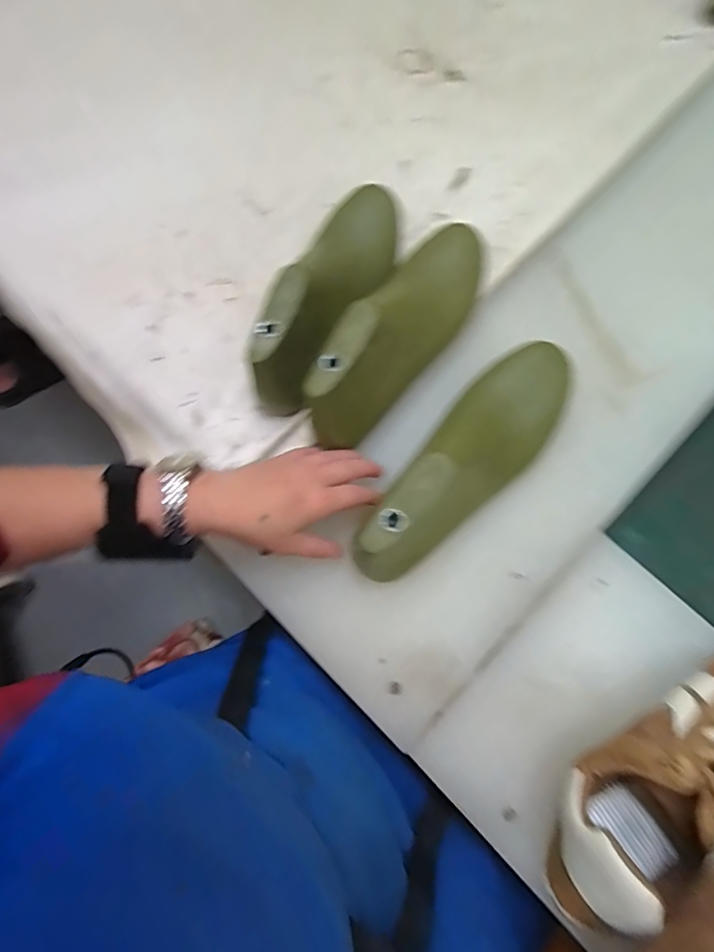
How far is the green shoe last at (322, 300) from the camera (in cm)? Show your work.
Endpoints: (391, 194), (257, 399)
Real span ≈ 22.8 cm
Span in pixels = √((391 - 257)² + (399 - 194)²) = 245 px
Focal length ≈ 490 px
Depth = focal length × real span / span in pixels = 490 × 22.8 / 245 = 45.6 cm
